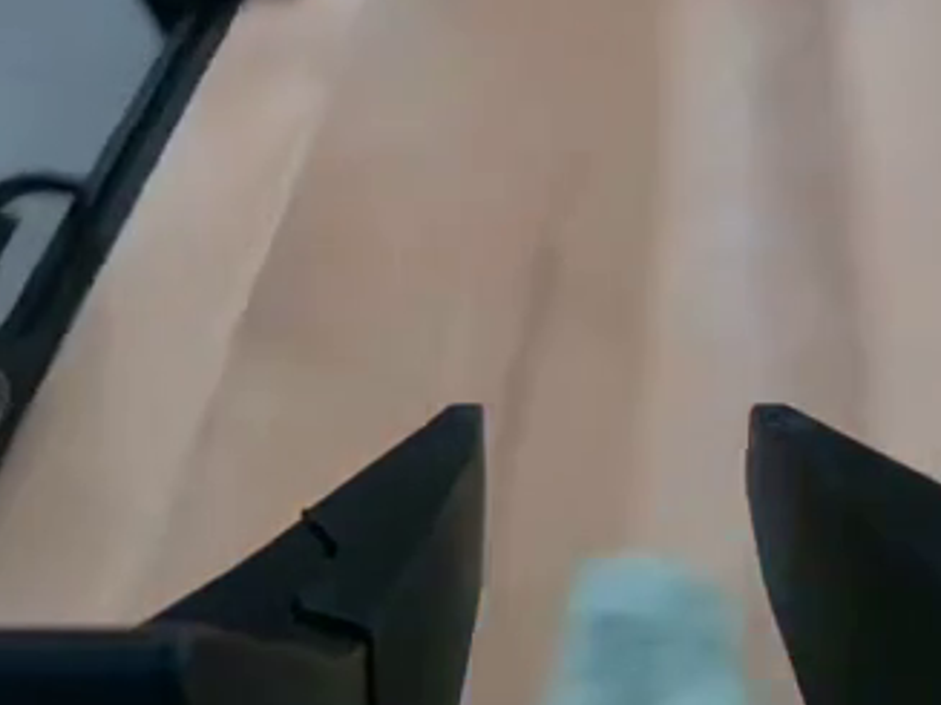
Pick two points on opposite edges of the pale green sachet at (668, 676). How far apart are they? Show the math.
True span: about 3.1 cm
Edges: (556, 676), (743, 676)
Span in pixels = 743 - 556 = 187 px
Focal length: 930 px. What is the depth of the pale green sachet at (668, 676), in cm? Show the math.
Distance from the camera = focal length * true span / span in pixels = 930 * 3.1 / 187 = 15.4 cm
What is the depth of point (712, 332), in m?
0.193
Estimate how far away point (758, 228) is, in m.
0.208
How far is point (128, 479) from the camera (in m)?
0.192
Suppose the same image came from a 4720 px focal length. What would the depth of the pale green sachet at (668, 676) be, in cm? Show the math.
Distance from the camera = focal length * true span / span in pixels = 4720 * 3.1 / 187 = 78.2 cm
